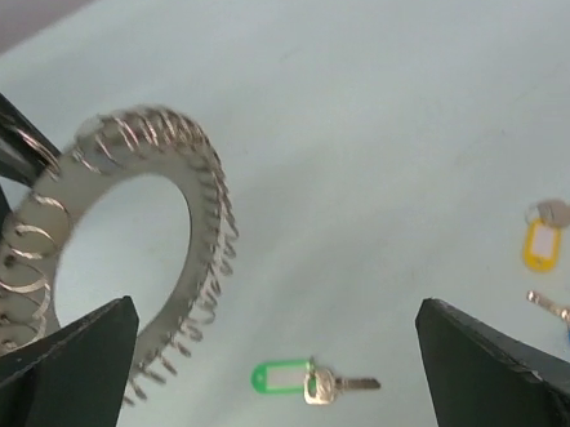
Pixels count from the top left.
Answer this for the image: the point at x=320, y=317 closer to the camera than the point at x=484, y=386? nope
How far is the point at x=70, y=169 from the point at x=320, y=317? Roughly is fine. 24 cm
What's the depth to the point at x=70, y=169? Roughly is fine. 18 cm
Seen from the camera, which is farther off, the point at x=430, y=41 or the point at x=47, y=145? the point at x=430, y=41
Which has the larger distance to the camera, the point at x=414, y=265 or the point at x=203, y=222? the point at x=414, y=265
